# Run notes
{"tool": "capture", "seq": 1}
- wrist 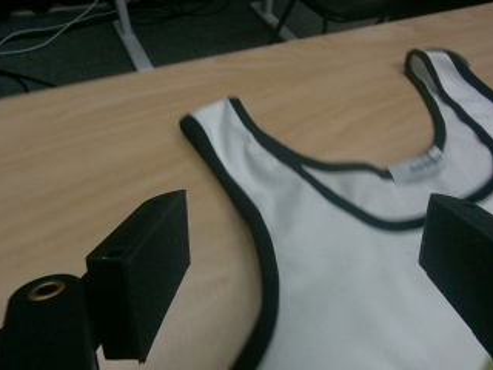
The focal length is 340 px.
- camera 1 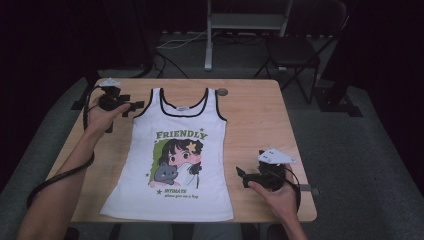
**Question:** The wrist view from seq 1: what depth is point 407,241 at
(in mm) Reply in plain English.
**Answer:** The depth of point 407,241 is 198 mm.

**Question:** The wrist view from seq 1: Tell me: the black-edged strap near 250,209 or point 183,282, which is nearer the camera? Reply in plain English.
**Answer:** Of the black-edged strap near 250,209 and point 183,282, the shallower in depth is point 183,282.

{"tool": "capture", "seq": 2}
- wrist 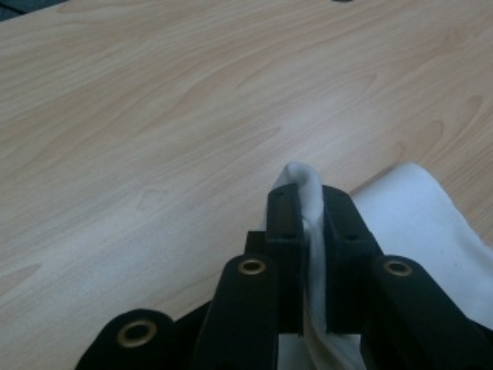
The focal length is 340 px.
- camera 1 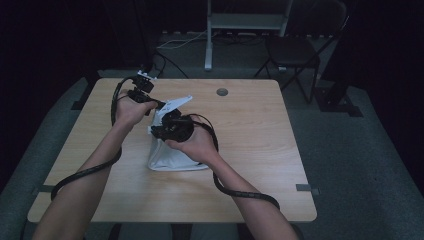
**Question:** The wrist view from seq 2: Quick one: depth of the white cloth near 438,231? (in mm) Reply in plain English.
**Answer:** From the lens, the white cloth near 438,231 is about 210 mm away.

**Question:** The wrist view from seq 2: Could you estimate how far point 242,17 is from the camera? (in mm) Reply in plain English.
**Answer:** The distance between the camera and point 242,17 comes out to 289 mm.

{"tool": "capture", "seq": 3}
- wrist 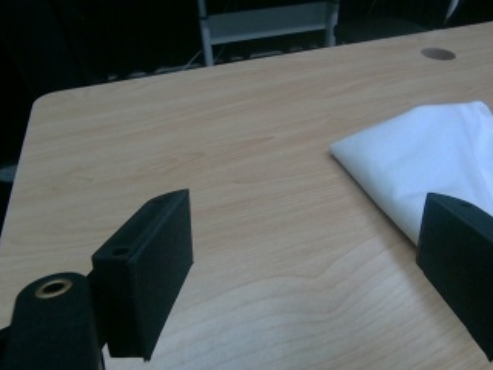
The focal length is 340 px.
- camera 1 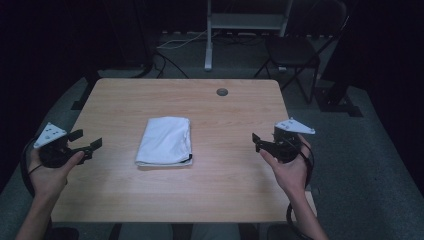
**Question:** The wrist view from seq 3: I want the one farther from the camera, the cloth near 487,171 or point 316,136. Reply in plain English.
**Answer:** Comparing the cloth near 487,171 with point 316,136, the object at greater depth is point 316,136.

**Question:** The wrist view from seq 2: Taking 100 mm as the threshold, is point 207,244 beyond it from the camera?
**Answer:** yep

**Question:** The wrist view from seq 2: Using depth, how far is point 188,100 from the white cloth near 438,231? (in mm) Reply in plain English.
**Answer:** A straight line from point 188,100 to the white cloth near 438,231 would be 198 mm long.

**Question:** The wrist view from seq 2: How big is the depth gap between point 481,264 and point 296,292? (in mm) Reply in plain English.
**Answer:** Relative to the camera, point 481,264 is deeper than point 296,292 by 129 mm.

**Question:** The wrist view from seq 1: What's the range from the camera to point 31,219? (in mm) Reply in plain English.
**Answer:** The camera sees point 31,219 at a depth of 195 mm.

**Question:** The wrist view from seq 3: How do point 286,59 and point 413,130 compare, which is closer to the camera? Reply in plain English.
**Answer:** Of point 286,59 and point 413,130, the shallower in depth is point 413,130.

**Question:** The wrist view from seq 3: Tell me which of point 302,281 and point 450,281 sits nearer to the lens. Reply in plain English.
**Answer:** Point 302,281 and point 450,281 differ in depth, and the closer of them is point 450,281.

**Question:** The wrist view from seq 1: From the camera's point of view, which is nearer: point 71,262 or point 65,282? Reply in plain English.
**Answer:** Weighing point 71,262 against point 65,282 for camera distance, the nearer is point 65,282.

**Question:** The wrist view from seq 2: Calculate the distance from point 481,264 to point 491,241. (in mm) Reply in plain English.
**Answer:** The distance of point 481,264 from point 491,241 is about 26 mm.

